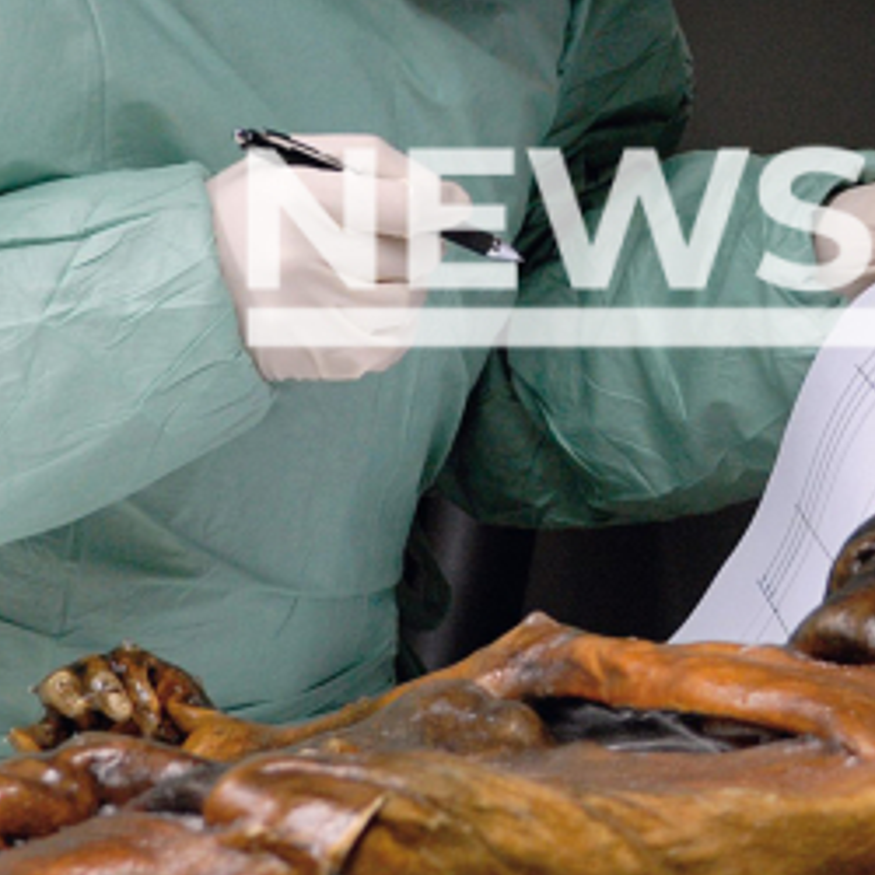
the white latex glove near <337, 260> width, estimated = 0.09 m
